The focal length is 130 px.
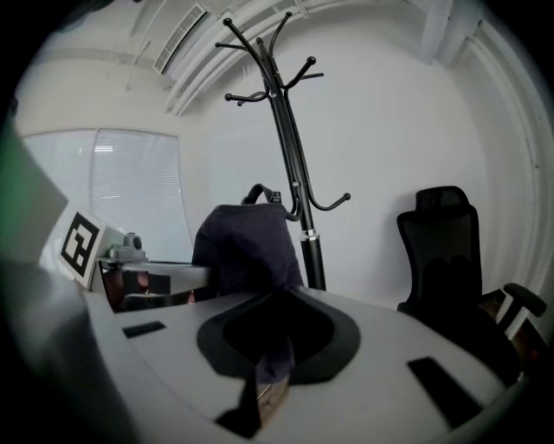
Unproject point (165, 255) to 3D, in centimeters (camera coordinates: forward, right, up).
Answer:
(123.3, -133.8, -41.3)

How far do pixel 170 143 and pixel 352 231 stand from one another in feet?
7.533

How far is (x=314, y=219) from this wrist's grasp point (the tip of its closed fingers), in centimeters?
87.0

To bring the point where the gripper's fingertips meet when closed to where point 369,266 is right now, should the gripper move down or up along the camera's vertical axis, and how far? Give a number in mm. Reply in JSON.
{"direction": "down", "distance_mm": 267}

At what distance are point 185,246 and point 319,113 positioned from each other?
1937 millimetres

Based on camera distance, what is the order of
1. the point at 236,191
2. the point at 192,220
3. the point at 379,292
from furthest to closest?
1. the point at 192,220
2. the point at 236,191
3. the point at 379,292

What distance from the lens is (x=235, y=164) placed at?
1.203m

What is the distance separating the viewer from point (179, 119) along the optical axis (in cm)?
135.2

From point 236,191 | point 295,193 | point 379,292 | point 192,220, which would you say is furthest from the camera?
point 192,220

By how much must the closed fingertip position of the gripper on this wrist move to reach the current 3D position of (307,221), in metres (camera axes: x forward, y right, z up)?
(0.193, 0.074, 0.050)

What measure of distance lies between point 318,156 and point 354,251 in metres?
0.706

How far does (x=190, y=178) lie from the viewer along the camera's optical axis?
1.508 metres

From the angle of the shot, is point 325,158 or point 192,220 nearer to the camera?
point 325,158

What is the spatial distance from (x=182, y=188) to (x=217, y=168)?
1.914 ft

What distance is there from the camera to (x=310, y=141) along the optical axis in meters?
0.838

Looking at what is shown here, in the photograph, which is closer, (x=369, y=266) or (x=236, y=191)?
(x=369, y=266)

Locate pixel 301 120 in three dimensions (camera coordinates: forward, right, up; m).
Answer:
(0.834, 0.169, 0.744)

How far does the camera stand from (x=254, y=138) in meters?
1.060

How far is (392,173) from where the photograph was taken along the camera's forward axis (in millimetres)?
618

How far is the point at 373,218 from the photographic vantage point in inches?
28.50

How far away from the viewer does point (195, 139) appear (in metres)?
1.529

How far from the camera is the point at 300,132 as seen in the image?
85.5 centimetres

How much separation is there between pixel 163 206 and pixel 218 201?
0.717 metres

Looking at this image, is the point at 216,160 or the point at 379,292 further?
the point at 216,160

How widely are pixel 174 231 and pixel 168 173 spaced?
75.2cm

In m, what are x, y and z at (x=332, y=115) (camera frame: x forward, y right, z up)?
(0.721, 0.370, 0.720)

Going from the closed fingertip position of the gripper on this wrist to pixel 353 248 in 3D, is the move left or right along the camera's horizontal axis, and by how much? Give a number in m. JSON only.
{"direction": "right", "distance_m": 0.519}
